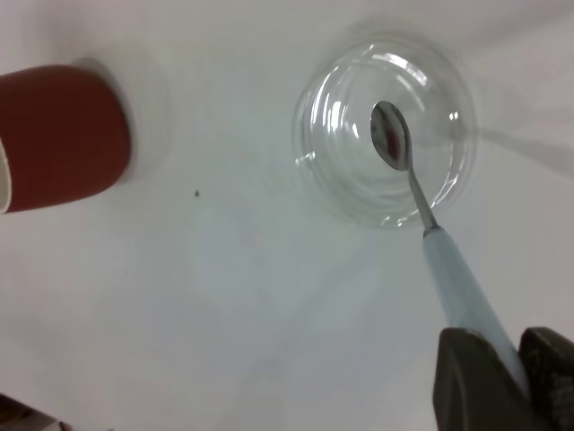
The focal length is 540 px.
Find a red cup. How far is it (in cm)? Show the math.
Position in the image: (65, 134)
Opposite edges: (65, 65), (65, 201)
Span in pixels = 201 - 65 = 136 px
Real span ≈ 9.0 cm
Depth = focal length * real span / span in pixels = 540 * 9.0 / 136 = 35.7 cm
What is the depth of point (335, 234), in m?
0.29
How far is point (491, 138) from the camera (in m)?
0.23
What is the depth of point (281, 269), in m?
0.33
